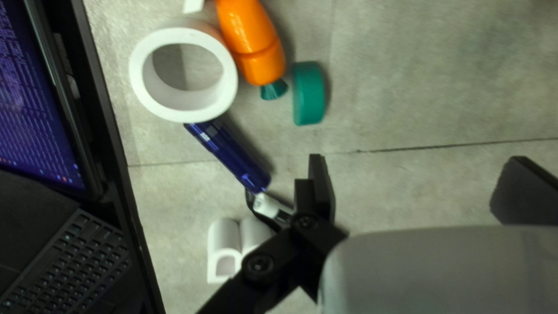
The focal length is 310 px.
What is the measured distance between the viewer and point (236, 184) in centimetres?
29.5

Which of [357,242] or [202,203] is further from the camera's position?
[202,203]

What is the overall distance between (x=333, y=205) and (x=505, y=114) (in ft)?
0.951

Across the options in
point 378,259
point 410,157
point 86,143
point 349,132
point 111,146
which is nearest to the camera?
point 378,259

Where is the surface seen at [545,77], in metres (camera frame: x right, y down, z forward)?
(0.254, -0.077, 0.296)

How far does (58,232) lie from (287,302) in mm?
371

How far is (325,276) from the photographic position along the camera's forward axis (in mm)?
75

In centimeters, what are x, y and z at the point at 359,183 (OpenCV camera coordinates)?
(8.2, 2.6, 32.2)

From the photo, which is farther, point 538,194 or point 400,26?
point 400,26

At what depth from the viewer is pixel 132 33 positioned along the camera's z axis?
216 millimetres

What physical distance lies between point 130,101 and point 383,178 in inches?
9.75

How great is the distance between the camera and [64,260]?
20.13 inches

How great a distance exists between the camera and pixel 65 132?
0.224m

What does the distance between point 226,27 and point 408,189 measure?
0.252 meters

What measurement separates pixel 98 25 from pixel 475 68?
0.999 feet

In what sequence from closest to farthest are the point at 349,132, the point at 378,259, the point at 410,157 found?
the point at 378,259 → the point at 349,132 → the point at 410,157

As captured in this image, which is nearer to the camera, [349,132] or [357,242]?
[357,242]

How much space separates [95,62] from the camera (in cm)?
22.1

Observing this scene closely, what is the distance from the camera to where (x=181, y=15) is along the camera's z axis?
215 millimetres

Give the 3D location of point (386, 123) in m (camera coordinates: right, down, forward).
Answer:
(0.100, -0.032, 0.290)

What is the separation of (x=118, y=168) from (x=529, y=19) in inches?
14.59

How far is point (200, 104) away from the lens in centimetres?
21.8

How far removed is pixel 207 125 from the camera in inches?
9.24
